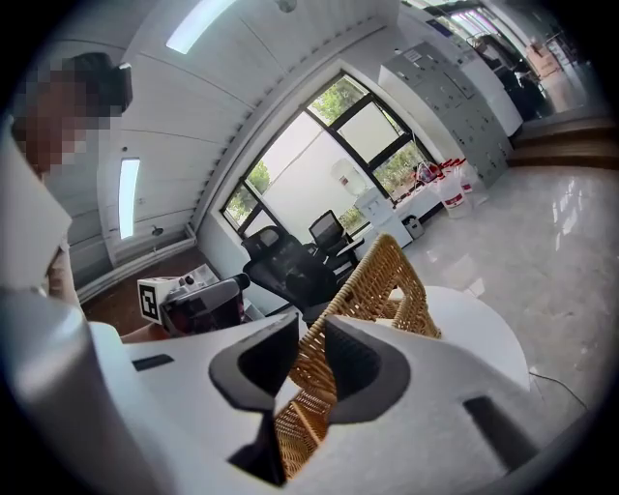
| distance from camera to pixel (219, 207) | 284 centimetres |
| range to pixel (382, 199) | 154 centimetres |
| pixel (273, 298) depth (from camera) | 299 centimetres |
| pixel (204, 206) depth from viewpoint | 257 centimetres |
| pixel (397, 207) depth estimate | 180 centimetres |
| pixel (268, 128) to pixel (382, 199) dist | 203 centimetres |
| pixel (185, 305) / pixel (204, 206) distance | 325 centimetres |
